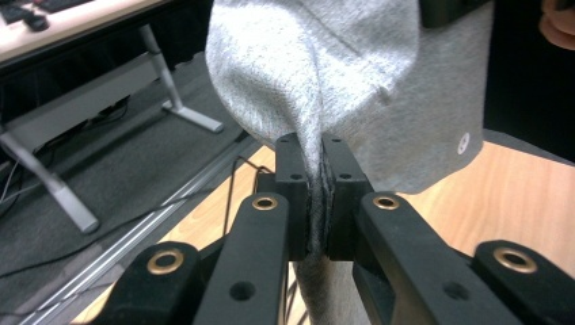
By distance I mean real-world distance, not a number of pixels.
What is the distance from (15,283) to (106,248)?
32.4 cm

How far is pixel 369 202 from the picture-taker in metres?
0.076

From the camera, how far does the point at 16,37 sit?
0.845 metres

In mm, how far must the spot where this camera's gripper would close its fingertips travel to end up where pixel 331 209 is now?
27

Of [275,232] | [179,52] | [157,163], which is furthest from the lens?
[179,52]

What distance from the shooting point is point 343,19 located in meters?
0.143

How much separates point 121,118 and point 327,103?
6.725 ft

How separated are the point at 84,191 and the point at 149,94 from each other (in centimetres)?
88.1

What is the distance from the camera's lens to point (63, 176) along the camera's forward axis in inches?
59.76

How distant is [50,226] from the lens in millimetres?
1291

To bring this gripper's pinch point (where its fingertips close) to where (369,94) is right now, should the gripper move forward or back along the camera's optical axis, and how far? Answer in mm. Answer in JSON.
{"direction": "forward", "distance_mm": 37}

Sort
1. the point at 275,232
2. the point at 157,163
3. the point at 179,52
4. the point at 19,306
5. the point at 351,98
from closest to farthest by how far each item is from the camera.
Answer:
the point at 275,232 < the point at 351,98 < the point at 19,306 < the point at 157,163 < the point at 179,52

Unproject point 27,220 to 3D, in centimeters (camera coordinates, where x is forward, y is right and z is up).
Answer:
(132.7, -118.2, -26.1)

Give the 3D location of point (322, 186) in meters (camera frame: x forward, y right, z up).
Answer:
(0.099, 0.012, -0.008)

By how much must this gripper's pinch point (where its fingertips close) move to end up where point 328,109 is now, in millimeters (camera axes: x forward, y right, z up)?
(28, 10, 27)

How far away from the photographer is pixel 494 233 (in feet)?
1.272

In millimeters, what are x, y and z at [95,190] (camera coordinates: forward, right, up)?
(1430, -939, -135)

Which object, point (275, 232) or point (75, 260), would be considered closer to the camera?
point (275, 232)

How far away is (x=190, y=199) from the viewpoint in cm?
134.2

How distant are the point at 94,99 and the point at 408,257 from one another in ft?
5.657

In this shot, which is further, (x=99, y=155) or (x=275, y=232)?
(x=99, y=155)

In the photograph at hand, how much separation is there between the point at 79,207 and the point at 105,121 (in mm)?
748

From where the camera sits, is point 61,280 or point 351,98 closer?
point 351,98

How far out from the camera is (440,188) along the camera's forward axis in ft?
1.462

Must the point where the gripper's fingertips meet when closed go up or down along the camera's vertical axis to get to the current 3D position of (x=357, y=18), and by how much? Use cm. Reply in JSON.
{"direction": "up", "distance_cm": 7.3}

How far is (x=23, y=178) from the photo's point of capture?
4.991 ft

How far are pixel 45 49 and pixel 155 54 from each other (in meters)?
0.878
